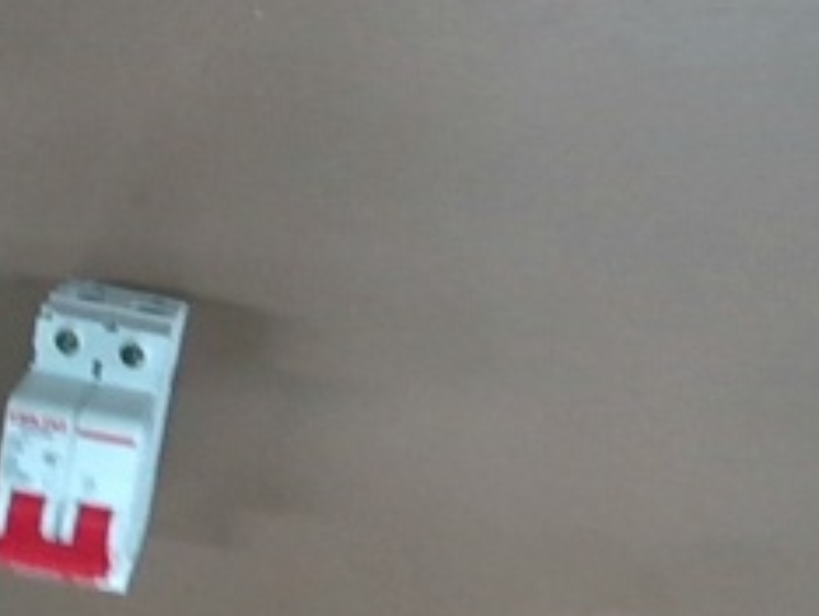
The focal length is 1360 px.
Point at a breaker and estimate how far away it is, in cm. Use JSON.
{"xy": [89, 442], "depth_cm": 34.8}
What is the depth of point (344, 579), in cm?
42.8
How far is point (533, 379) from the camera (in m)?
0.410
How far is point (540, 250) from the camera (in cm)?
39.9
